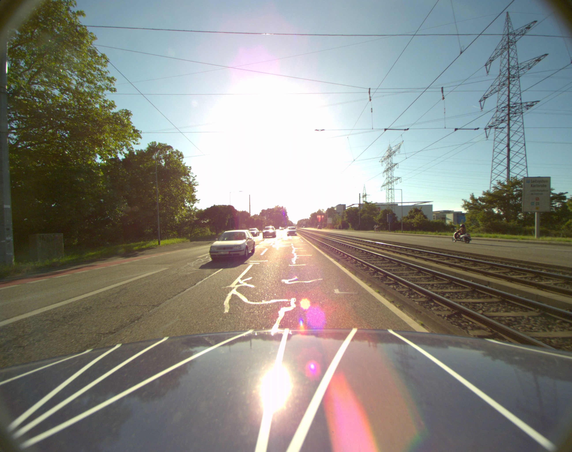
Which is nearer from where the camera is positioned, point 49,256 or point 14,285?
point 14,285

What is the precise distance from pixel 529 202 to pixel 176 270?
94.5ft

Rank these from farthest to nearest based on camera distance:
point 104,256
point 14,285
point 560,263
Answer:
point 104,256, point 560,263, point 14,285

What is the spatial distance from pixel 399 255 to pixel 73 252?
21.8 m

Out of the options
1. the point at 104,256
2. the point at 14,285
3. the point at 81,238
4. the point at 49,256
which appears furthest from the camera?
the point at 81,238

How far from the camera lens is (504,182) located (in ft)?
101

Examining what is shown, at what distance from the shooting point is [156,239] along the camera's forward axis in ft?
71.9

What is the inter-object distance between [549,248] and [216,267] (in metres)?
19.9

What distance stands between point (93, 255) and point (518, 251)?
2504cm

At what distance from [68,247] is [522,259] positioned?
88.8 ft

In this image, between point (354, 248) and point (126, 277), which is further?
point (354, 248)

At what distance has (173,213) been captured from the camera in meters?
22.8

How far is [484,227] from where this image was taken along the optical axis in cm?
2825

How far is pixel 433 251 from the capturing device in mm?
11572

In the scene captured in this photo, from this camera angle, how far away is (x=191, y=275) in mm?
7309

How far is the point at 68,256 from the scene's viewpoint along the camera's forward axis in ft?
41.6

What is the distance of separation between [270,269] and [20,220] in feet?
52.0

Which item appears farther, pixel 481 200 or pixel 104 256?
pixel 481 200

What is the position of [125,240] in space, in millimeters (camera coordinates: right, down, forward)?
(-17875, 1356, 22218)

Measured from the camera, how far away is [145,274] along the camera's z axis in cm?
783

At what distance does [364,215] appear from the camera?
59.8 m

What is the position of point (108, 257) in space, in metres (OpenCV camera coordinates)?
(-11.18, 1.81, 12.60)

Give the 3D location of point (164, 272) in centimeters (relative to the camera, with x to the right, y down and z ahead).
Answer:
(-493, 176, 811)
